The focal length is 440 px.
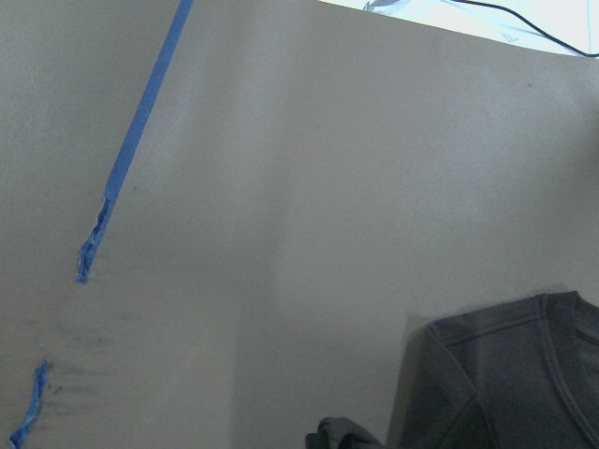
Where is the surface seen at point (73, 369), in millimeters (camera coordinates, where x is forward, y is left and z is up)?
(243, 127, -80)

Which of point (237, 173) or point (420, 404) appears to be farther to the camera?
point (237, 173)

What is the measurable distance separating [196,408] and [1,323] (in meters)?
0.122

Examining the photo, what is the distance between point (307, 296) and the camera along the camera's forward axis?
268 mm

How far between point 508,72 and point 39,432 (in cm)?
39.7

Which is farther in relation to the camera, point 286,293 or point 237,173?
point 237,173

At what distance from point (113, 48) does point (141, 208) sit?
0.429 feet

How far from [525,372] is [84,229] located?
11.16 inches

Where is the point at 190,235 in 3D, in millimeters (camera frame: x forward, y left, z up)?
(275, 69, -5)

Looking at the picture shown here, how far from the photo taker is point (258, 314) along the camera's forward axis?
0.860 ft

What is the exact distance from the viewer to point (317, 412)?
0.246 m

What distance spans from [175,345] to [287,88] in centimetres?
19.4

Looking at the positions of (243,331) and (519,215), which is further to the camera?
(519,215)

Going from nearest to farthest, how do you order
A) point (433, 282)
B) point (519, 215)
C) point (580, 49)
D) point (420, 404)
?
point (420, 404) → point (433, 282) → point (519, 215) → point (580, 49)

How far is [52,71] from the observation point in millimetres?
308

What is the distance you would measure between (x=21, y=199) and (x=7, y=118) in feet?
0.206

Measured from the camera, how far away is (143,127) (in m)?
0.298

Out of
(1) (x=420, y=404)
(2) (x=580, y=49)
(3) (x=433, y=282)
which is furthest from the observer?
(2) (x=580, y=49)

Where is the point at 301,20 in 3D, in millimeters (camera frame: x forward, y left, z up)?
(341, -1, 163)

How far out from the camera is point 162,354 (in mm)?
250

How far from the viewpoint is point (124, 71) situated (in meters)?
0.313

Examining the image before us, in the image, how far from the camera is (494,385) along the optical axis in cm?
25.7

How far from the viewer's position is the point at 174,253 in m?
0.270
